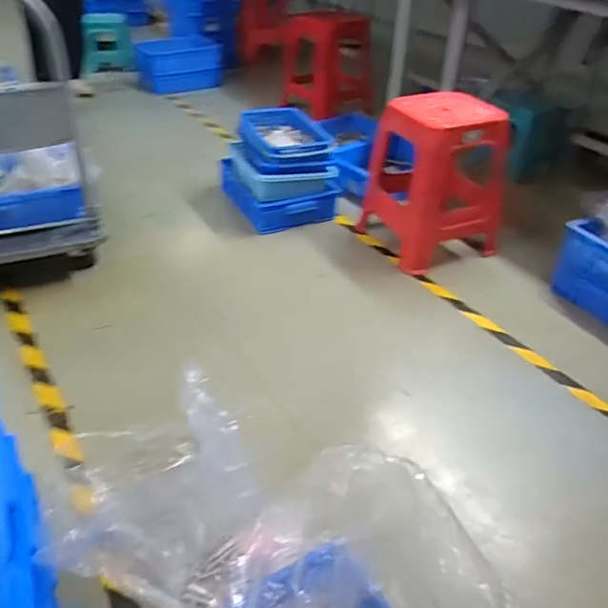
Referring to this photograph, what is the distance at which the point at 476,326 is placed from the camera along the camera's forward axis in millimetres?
1460

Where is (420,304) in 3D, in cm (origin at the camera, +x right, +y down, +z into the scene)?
(31.7, 0.1, 152.1)

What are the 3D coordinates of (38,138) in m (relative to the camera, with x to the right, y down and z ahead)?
(-0.638, -0.398, 1.348)

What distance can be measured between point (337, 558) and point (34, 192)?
3.877 feet

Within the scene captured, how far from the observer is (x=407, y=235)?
1.60 m

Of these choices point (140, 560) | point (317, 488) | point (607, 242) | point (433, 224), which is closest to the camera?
point (317, 488)

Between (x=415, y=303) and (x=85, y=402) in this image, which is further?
(x=415, y=303)

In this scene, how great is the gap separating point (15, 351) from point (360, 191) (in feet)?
3.52

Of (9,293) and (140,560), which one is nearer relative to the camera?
(140,560)

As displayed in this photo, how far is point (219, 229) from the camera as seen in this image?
1.90m

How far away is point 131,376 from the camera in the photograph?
1236mm

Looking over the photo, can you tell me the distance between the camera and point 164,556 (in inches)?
34.78

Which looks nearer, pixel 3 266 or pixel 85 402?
pixel 85 402

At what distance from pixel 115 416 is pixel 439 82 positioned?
155.0 cm

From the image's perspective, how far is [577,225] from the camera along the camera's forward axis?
1.47 m

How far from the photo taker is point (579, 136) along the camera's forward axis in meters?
2.08

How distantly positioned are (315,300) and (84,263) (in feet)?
2.19

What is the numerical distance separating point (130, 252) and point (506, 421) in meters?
1.24

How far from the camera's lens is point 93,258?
161.1 cm

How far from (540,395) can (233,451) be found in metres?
0.82

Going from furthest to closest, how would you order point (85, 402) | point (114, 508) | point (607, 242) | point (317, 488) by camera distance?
point (607, 242), point (85, 402), point (114, 508), point (317, 488)

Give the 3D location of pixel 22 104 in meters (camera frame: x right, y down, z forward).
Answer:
(-0.649, -0.460, 1.292)

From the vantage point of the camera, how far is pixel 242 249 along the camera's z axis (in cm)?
178.1
